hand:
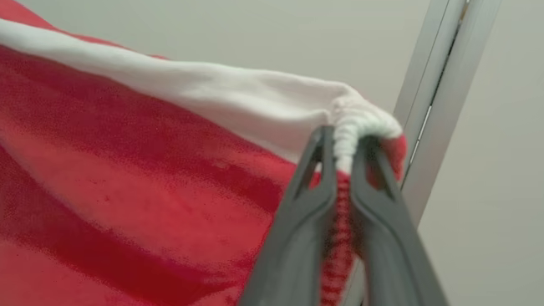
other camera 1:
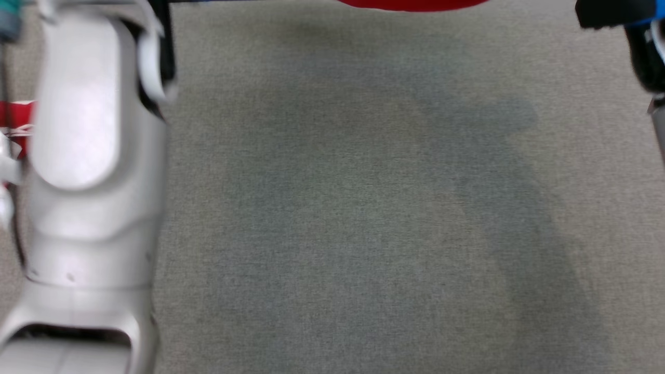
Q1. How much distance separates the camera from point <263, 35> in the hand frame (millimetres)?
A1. 530mm

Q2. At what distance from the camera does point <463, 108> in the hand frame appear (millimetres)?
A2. 421mm

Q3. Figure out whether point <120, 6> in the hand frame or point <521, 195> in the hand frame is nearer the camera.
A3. point <521, 195> in the hand frame

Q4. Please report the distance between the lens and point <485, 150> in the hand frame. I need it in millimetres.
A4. 412mm

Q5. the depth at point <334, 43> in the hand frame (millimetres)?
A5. 486mm

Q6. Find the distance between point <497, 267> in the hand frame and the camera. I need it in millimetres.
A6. 414mm

